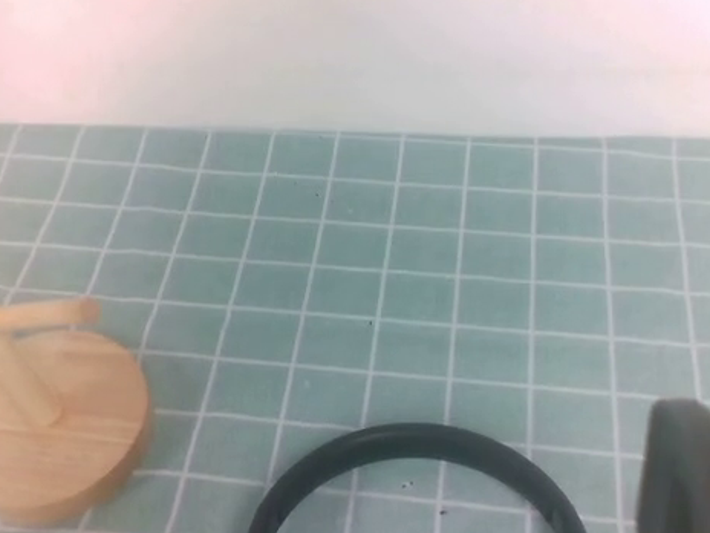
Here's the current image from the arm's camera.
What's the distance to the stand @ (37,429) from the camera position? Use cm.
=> It's 49.6 centimetres away.
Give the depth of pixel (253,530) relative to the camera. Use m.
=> It's about 0.462 metres away.
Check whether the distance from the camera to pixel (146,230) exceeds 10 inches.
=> Yes.
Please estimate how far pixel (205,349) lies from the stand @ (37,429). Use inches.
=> I get 4.0 inches.
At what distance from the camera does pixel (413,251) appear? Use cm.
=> I'd estimate 59.3 centimetres.
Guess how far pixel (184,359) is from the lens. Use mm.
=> Roughly 536 millimetres.
